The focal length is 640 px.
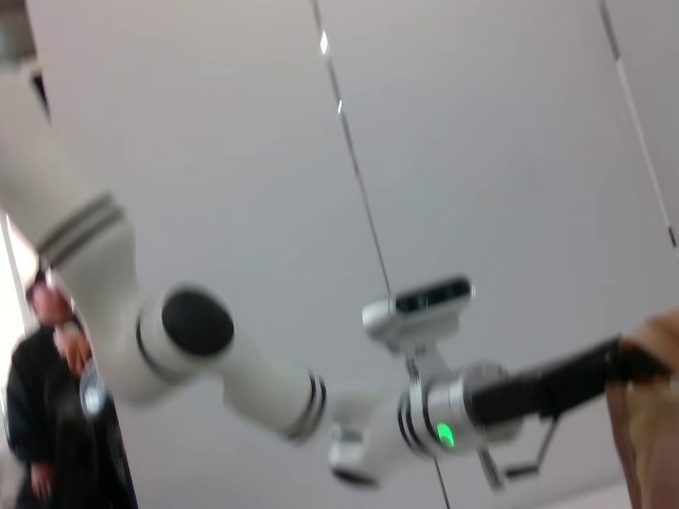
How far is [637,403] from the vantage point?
29.2 cm

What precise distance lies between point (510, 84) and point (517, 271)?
0.27m

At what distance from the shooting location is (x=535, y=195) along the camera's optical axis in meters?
0.90

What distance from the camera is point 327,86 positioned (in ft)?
2.95

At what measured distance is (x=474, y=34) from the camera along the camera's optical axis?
3.005 ft

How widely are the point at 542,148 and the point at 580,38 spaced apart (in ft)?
0.55

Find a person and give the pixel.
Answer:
(48, 403)

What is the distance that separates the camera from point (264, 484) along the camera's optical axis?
32.94 inches

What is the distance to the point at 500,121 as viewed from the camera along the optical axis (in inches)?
35.74

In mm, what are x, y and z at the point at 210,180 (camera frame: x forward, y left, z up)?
(877, 185, 102)

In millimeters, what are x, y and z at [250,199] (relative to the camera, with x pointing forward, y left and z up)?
(877, 131, 77)

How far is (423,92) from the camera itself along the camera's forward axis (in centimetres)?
90.5

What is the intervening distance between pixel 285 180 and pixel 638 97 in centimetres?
50.7

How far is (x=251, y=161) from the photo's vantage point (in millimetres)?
883

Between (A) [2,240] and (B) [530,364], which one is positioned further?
(A) [2,240]

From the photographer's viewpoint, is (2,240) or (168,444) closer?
(168,444)

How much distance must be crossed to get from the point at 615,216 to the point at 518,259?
5.96 inches
